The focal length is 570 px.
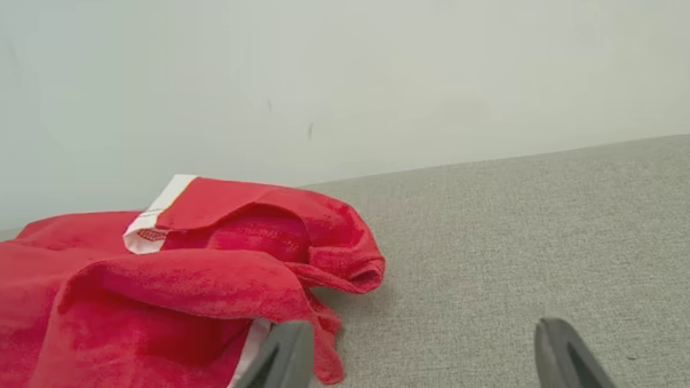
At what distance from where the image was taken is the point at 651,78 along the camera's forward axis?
1.751 ft

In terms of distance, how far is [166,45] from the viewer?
0.588 metres

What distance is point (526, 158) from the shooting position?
1.434 feet

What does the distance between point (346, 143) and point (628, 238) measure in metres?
0.351

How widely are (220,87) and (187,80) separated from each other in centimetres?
3.2

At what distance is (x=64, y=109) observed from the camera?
0.630 meters

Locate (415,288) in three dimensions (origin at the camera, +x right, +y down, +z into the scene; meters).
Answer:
(0.039, 0.052, 0.304)

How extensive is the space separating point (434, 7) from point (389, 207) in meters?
0.235

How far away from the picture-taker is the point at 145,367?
236 millimetres

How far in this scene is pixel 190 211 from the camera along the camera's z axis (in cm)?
29.8

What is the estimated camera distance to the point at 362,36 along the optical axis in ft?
1.835

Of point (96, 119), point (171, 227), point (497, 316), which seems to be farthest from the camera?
point (96, 119)

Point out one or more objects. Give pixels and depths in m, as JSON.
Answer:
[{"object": "garment", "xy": [111, 324], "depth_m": 0.238}]

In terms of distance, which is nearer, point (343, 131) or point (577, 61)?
point (577, 61)

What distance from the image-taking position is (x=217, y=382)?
245 mm

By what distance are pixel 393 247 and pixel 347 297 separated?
5.3cm

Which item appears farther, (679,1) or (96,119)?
(96,119)

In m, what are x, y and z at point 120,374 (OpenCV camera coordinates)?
(-0.089, 0.073, 0.232)
